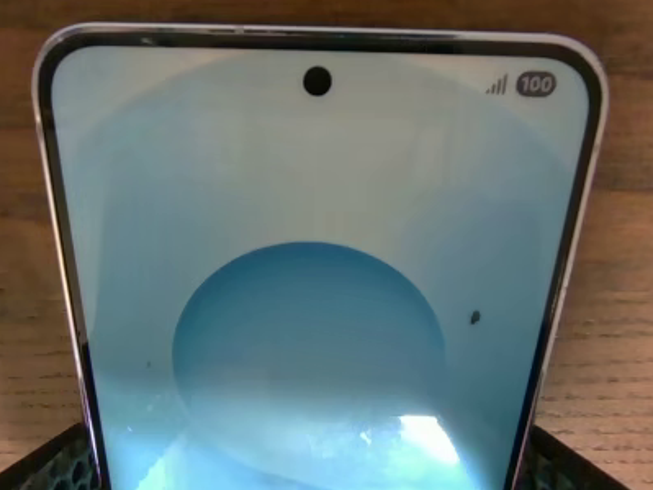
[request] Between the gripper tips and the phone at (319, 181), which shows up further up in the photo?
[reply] the phone at (319, 181)
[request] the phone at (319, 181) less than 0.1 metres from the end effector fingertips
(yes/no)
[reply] yes
